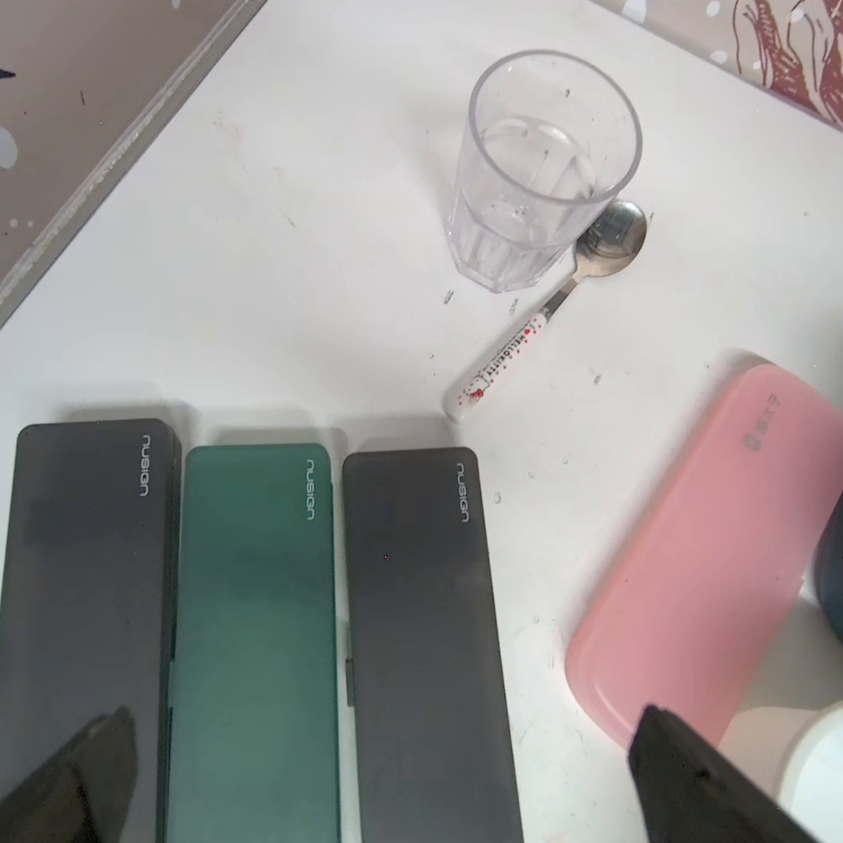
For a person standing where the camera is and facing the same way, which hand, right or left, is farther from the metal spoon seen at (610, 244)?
left
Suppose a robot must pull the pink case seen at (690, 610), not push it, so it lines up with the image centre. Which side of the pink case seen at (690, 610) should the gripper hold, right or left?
left
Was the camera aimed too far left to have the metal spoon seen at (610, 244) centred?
yes
